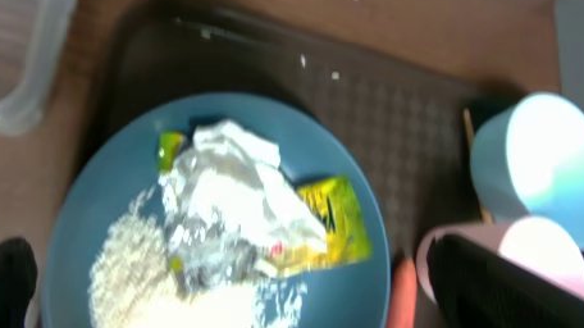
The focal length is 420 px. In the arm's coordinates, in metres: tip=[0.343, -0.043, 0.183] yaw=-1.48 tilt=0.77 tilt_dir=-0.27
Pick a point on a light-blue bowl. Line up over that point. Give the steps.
Light-blue bowl: at (346, 300)
Going straight down, the gripper lands at: (137, 232)
Offset right in the picture ≈ 0.133 m
Offset up in the picture ≈ -0.042 m
Picture right, in the arm's axes = (cos(yaw), sin(yaw)) = (cos(-1.48), sin(-1.48)) = (0.091, -0.996)
Picture up, in the arm's axes = (-sin(yaw), cos(yaw)) = (0.996, 0.091)
Move = offset right * picture right + offset up * picture up = 0.133 * (0.091, -0.996) + (-0.042) * (0.996, 0.091) = (-0.030, -0.136) m
Target = tip + move = (0.343, -0.043) + (-0.030, -0.136) = (0.313, -0.179) m
Length of the move = sqrt((-0.030)^2 + (-0.136)^2) = 0.139 m
Lined up already (within 0.02 m)? 0.139 >= 0.02, so no
